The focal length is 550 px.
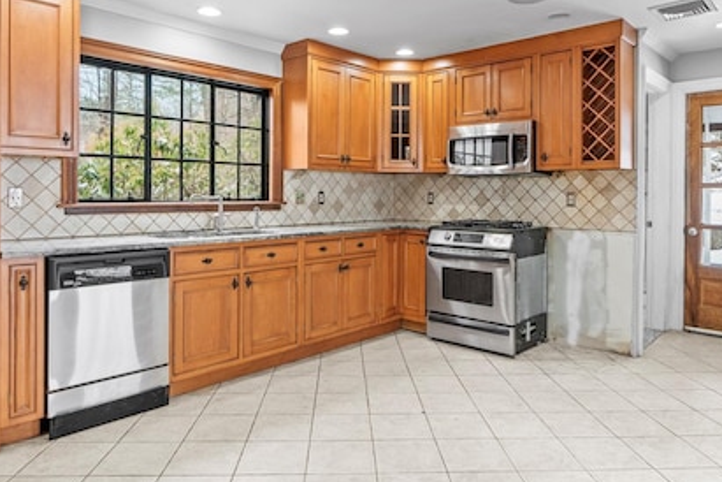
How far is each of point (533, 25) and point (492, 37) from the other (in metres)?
0.39

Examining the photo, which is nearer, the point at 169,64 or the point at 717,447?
the point at 717,447

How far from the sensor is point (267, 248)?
3.81 meters

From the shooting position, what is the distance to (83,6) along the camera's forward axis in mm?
3321

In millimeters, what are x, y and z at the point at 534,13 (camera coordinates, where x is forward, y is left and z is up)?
(3637, -1196, 1567)

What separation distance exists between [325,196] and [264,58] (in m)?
1.30

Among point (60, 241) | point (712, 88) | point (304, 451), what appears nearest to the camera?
point (304, 451)

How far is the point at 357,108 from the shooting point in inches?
187

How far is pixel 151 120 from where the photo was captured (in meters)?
3.80

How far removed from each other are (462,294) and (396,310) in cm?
77

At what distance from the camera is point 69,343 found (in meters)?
2.87

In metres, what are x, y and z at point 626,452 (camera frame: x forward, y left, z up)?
(2.69, -1.26, -0.99)

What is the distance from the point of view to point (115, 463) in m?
2.60

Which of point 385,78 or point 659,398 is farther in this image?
point 385,78

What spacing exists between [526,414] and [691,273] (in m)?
2.70

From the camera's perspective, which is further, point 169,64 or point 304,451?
point 169,64

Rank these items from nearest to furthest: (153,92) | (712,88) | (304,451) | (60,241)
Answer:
(304,451)
(60,241)
(153,92)
(712,88)

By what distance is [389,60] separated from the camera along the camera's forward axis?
4.95m

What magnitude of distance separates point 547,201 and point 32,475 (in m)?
3.95

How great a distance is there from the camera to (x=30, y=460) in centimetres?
263

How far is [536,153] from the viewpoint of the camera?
429 cm

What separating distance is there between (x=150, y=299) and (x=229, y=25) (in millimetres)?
2064

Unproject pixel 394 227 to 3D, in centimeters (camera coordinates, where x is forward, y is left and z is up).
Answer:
(492, -30, 13)
